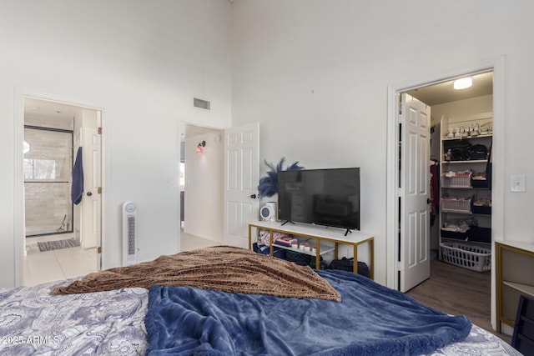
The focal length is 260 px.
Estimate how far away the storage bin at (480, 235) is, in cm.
371.5
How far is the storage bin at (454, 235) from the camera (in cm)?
383.4
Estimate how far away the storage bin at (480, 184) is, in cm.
370.3
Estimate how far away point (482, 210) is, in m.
3.705
